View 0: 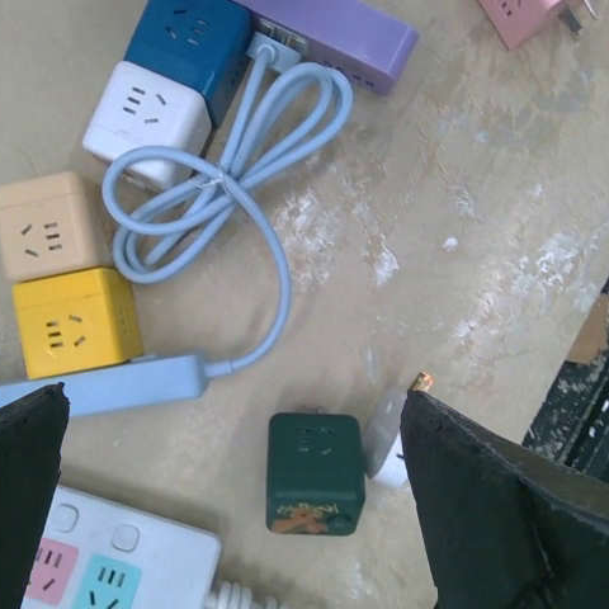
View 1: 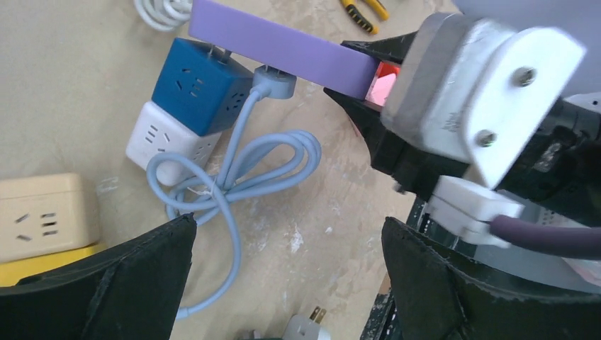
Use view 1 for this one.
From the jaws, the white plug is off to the left as seen in the photo.
